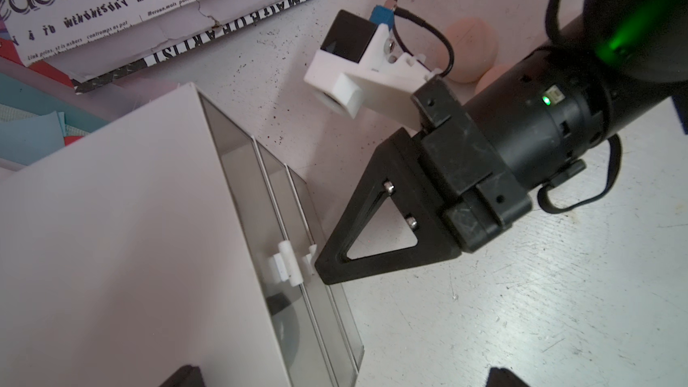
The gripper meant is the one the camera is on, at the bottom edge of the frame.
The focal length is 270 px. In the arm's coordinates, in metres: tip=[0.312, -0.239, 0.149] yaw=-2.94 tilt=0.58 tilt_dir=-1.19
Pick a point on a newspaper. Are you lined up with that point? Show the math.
Newspaper: pixel (52, 20)
Where the gripper would land: (376, 309)
Error right in the image ≈ -0.235 m
Error up in the image ≈ 0.208 m
Image right, in the arm's axes = (cos(yaw), sin(yaw)) = (cos(-2.94), sin(-2.94)) = (-0.980, -0.200)
Image up, in the arm's axes = (-sin(yaw), cos(yaw)) = (0.200, -0.980)
Move = error right × image right + error up × image up = -0.235 × (-0.980, -0.200) + 0.208 × (0.200, -0.980) = (0.272, -0.157) m
New position = tip + move = (0.312, -0.239) + (0.272, -0.157) = (0.584, -0.396) m
Length of the move = √(0.272² + (-0.157)²) = 0.314 m
Lined up (within 0.02 m)? 0.314 ≥ 0.02, so no
